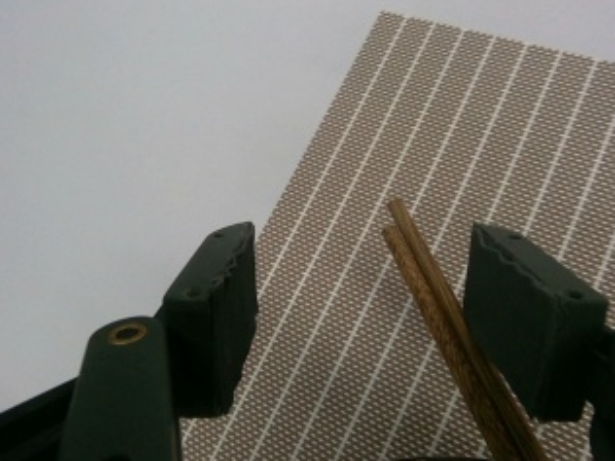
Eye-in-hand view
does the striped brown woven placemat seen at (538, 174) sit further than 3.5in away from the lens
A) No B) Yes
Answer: B)
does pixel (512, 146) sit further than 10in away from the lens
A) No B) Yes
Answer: A)
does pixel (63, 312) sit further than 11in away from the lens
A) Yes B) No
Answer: B)
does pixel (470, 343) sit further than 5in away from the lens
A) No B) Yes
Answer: A)
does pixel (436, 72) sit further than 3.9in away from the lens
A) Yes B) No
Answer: A)
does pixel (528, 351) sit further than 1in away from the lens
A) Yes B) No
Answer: A)
